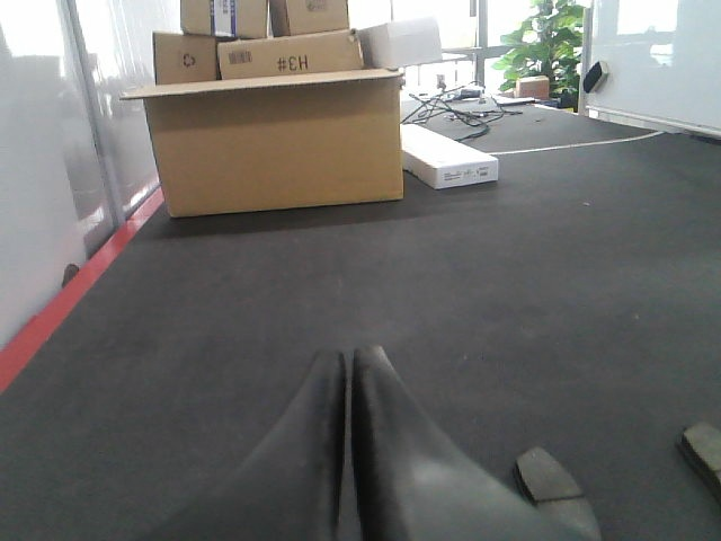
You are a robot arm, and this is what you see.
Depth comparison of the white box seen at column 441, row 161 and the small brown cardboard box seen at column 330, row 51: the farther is the white box.
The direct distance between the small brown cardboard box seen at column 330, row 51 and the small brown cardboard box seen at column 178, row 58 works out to 27.8 cm.
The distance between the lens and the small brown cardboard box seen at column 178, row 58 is 102.0 cm.
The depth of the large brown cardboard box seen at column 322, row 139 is 103.3 cm.
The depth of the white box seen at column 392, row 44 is 92.4 cm.
